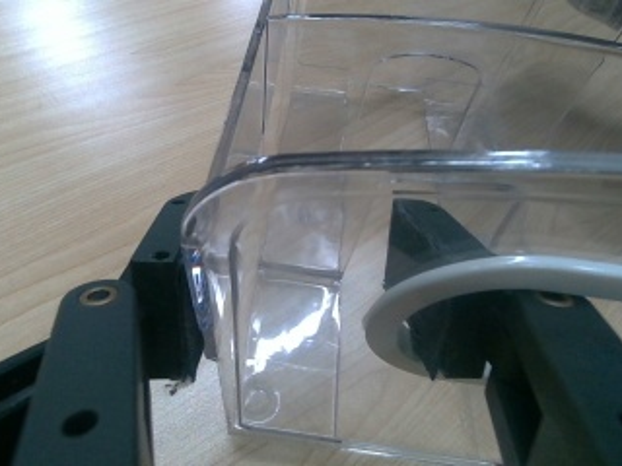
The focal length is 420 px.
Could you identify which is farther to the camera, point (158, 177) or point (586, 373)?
point (158, 177)

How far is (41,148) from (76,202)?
54mm

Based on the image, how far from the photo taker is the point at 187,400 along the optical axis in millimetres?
167

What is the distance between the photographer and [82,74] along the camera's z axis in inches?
11.43

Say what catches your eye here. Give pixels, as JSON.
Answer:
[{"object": "organizer", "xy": [407, 175]}]

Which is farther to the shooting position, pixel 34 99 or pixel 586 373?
pixel 34 99

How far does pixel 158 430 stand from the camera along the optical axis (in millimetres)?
159

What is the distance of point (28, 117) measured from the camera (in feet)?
0.841

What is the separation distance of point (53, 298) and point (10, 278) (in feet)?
0.082

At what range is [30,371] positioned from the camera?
66 millimetres

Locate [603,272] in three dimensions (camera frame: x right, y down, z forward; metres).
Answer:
(0.046, 0.006, 0.071)

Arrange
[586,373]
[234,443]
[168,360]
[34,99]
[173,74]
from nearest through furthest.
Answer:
[586,373] < [168,360] < [234,443] < [34,99] < [173,74]

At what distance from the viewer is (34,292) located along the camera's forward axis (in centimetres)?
18.5

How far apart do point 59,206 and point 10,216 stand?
0.080ft

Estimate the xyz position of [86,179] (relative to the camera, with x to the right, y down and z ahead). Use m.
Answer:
(-0.129, -0.031, 0.231)

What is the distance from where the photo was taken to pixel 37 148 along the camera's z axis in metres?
0.241

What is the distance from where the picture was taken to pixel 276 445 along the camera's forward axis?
0.162 m

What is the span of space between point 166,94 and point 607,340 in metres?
0.288
